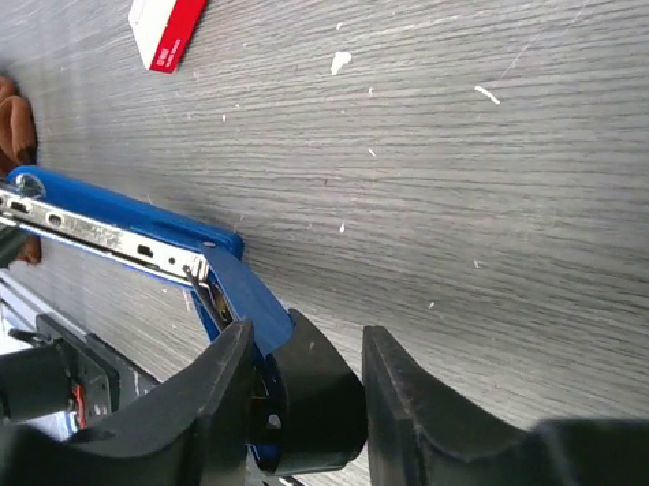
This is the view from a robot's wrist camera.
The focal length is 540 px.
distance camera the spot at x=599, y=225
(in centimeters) roughly 14.2 cm
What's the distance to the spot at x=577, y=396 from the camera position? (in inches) roughly 5.9 in
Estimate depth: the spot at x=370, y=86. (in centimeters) roughly 19.4 cm
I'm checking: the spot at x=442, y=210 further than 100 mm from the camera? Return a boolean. true
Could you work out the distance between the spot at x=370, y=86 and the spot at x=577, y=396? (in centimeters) roughly 12.2 cm
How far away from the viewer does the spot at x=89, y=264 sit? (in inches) roughly 17.2 in
